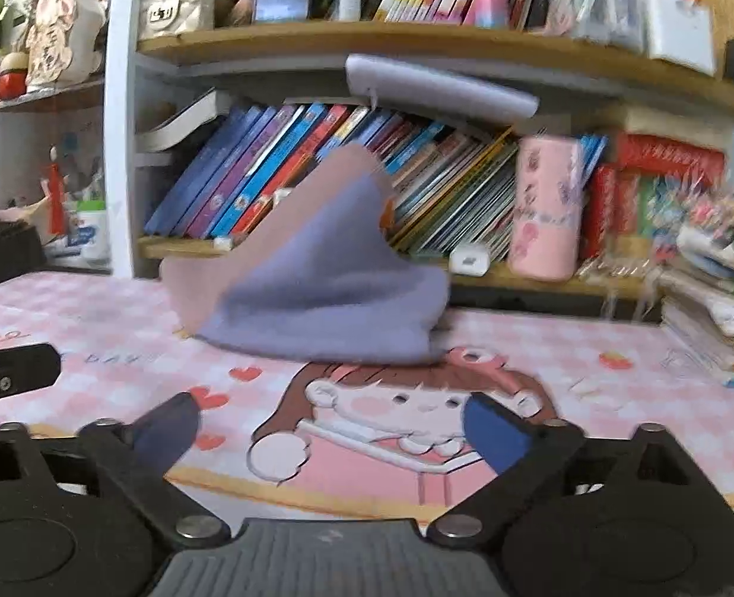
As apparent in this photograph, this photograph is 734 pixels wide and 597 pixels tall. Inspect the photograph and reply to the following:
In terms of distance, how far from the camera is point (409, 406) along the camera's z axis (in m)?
0.30

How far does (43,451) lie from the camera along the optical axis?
0.06 metres

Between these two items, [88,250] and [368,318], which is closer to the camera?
[368,318]

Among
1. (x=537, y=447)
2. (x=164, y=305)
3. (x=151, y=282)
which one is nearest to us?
(x=537, y=447)

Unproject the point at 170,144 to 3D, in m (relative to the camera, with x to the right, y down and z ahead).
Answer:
(-0.265, -0.212, 0.537)

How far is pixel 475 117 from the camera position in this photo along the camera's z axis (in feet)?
1.66

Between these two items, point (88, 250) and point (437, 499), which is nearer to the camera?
point (437, 499)

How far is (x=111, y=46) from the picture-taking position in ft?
1.50

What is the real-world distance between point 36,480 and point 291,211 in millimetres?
377

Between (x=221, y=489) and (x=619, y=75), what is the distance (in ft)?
2.07

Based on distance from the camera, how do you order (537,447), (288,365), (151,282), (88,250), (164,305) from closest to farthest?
(537,447), (288,365), (164,305), (151,282), (88,250)

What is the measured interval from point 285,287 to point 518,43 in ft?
1.26

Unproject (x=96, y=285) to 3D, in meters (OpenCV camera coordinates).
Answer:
(-0.357, -0.016, 0.509)

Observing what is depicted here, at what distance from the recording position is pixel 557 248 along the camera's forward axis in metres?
0.48

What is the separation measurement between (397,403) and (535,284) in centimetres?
28.4

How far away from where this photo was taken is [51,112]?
2.465 feet

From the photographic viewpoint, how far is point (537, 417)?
0.941 ft

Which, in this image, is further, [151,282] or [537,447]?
[151,282]

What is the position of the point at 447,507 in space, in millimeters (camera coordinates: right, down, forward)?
(42, 104, 203)

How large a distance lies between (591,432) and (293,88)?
23.31 inches

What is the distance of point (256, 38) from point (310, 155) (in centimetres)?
17.5

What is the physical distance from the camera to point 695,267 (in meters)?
0.41

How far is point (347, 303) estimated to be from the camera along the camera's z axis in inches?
16.22
